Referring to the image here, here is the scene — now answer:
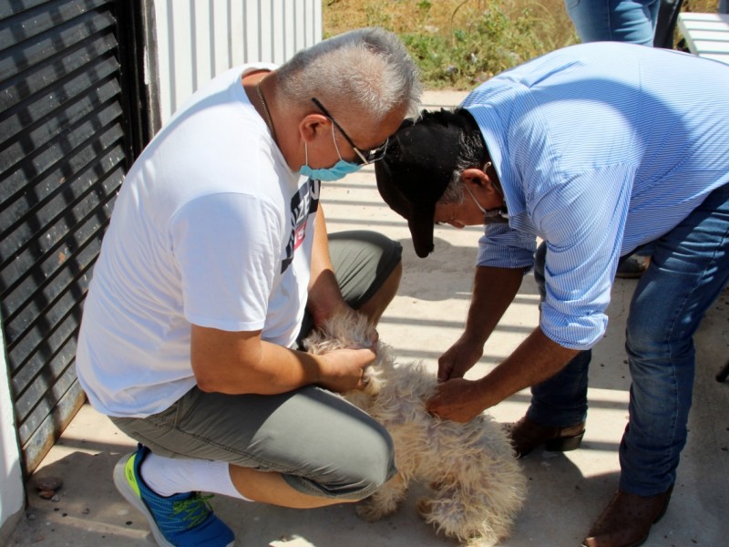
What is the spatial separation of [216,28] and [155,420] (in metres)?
2.71

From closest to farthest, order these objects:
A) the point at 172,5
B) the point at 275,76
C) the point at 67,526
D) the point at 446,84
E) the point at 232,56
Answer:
the point at 275,76 → the point at 67,526 → the point at 172,5 → the point at 232,56 → the point at 446,84

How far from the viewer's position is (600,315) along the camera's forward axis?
232 cm

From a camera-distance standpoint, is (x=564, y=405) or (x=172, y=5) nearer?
(x=564, y=405)

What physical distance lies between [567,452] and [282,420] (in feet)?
4.50

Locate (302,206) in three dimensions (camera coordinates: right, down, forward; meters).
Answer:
(-0.20, -0.21, 2.55)

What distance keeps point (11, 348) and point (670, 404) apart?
2232mm

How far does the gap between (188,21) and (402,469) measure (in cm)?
253

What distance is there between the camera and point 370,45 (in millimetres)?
2141

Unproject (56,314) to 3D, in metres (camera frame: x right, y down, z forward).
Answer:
(-1.17, 0.15, 3.06)

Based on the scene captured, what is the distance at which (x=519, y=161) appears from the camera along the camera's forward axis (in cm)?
225

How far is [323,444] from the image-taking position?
2.43 metres

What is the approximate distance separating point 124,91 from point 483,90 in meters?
1.83

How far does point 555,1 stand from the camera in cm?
883

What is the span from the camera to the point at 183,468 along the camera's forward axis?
8.45 ft

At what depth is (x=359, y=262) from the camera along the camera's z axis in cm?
322

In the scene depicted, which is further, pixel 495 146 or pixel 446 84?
pixel 446 84

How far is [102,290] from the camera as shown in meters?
2.29

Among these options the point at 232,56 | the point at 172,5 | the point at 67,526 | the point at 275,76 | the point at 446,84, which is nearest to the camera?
the point at 275,76

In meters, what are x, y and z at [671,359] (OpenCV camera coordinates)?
(0.99, 0.28, 2.60)

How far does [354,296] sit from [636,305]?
1058 mm

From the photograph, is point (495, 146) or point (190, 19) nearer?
point (495, 146)

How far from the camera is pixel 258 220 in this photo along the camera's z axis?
6.65ft
